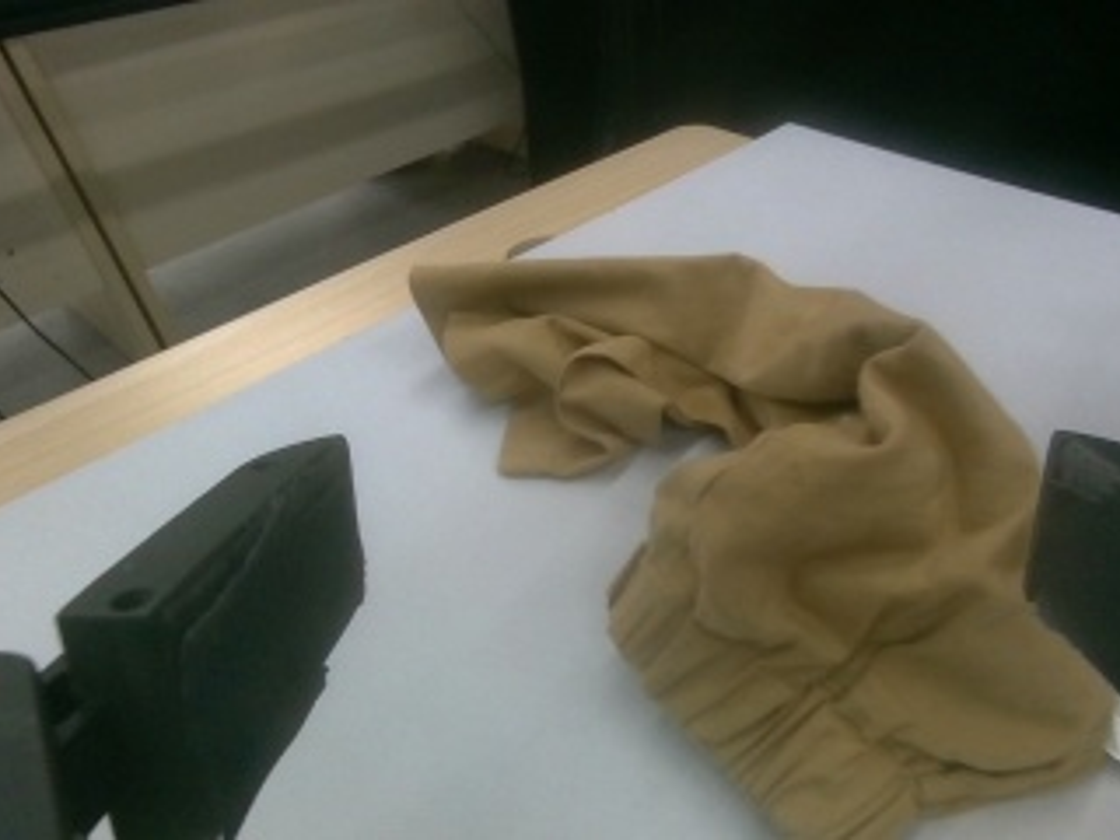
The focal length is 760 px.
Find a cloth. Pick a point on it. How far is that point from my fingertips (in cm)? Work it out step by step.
Where the fingertips would meet: at (681, 470), depth ~ 11.4 cm
Cloth: at (803, 526), depth ~ 18.4 cm
Ahead = object depth - fingertip depth = 18.4 - 11.4 = 7.0 cm
Right of the fingertips ~ 3.6 cm
Down from the fingertips ~ 1.8 cm
Distance = sqrt(ahead**2 + right**2 + down**2) = sqrt(7.0**2 + 3.6**2 + 1.8**2) = 8.1 cm
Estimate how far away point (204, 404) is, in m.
0.395
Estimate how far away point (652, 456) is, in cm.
32.7
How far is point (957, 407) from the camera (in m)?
0.188
